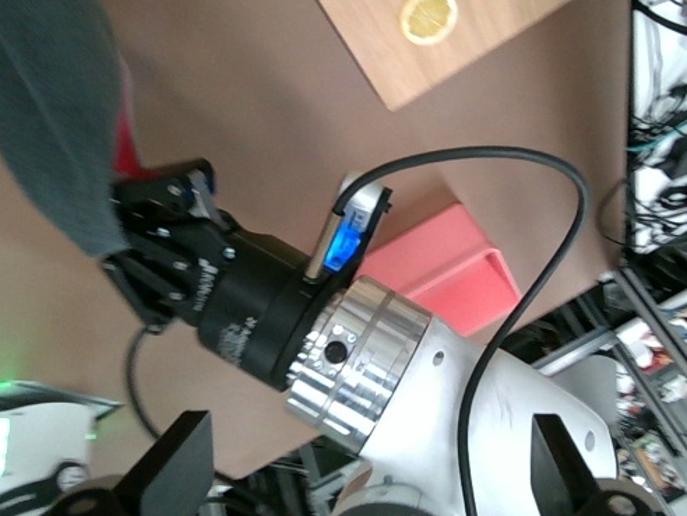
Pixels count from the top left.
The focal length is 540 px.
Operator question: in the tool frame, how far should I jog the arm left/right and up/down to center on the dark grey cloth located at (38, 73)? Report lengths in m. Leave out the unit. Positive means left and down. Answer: [0.190, -0.129]
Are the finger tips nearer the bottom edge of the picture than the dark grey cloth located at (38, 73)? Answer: yes
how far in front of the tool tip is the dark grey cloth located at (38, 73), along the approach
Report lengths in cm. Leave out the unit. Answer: 13.7
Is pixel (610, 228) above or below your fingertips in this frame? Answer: above
